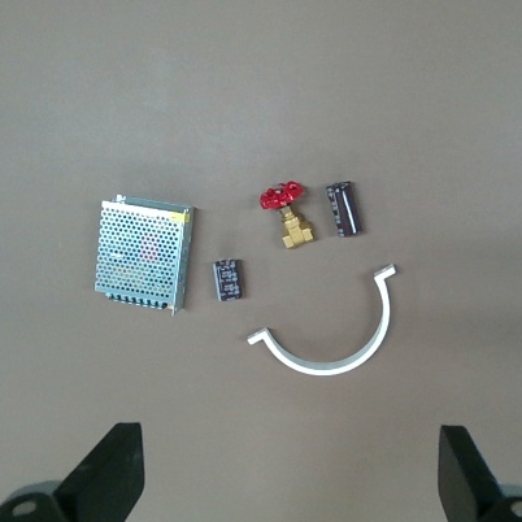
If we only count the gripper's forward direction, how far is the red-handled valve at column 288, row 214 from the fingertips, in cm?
~42.9 centimetres

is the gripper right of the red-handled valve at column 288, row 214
yes

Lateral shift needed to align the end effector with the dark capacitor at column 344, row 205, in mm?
right: 35 millimetres

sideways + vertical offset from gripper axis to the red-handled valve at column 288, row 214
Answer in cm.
left: 2.9 centimetres, then up: 8.0 centimetres

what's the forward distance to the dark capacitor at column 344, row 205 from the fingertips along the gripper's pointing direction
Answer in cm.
~42.6 centimetres

